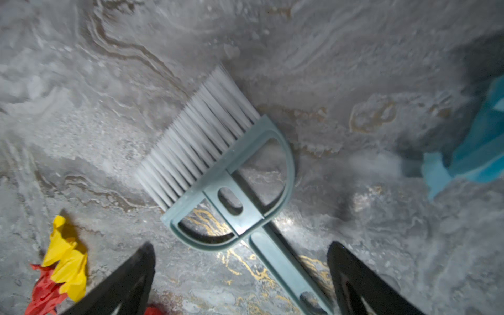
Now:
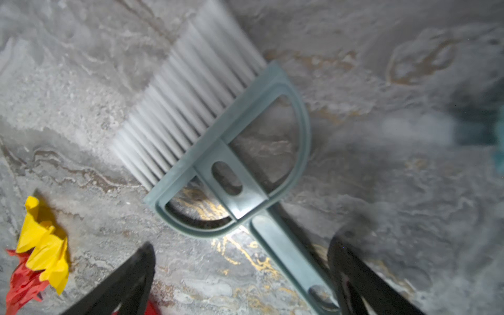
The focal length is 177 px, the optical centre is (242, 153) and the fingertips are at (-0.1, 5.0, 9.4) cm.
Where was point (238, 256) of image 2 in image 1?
[239, 267]
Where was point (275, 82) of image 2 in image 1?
[266, 129]
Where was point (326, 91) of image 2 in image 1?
[306, 135]
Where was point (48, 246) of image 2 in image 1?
[71, 260]
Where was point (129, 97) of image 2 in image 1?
[151, 135]
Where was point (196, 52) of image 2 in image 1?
[206, 104]
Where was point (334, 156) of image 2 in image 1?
[315, 183]
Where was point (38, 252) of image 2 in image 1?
[62, 266]
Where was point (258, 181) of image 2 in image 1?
[255, 203]
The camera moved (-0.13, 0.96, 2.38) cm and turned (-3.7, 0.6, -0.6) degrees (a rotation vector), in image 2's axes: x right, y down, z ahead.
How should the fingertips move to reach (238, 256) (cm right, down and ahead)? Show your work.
In image 1: (239, 267)
Lens distortion: small
Corrected for the turn = (239, 267) rotated by (3.7, -0.6, 0.6) degrees = (236, 251)
Shift in y = 251 - 256 = -5 px, too small to triangulate
Depth by eye: about 11.5 cm
Right of the camera: about -0.3 cm
Down from the camera: about 6.3 cm
From the fingertips = (right, down, depth) - fingertips = (-0.3, 6.3, 11.5) - (-0.1, 5.0, 9.4) = (-0.2, 1.3, 2.1) cm
Would closing now pinch that exact spot? no
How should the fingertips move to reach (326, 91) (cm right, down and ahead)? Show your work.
In image 1: (306, 135)
Lens distortion: small
Corrected for the turn = (306, 135) rotated by (3.7, -0.6, 0.6) degrees = (305, 124)
Shift in y = 124 - 91 = 33 px
Pixels from centre = 124 - 153 = -29 px
Depth = (focal length * move down - pixels from centre * move ahead) / shift = (177 * 0.96 - (-29) * 2.38) / 33 = (169.92 - (-69.02)) / 33 = 238.94 / 33 = 7.2 cm
Right of the camera = (x - centre x) * depth / focal length = (326 - 242) * 7.2 / 177 = 3.4 cm
Down from the camera = (y - centre y) * depth / focal length = (91 - 153) * 7.2 / 177 = -2.5 cm
From the fingertips = (right, down, depth) - fingertips = (3.4, -2.5, 7.2) - (-0.1, 5.0, 9.4) = (3.5, -7.5, -2.2) cm
Would closing now pinch that exact spot? no
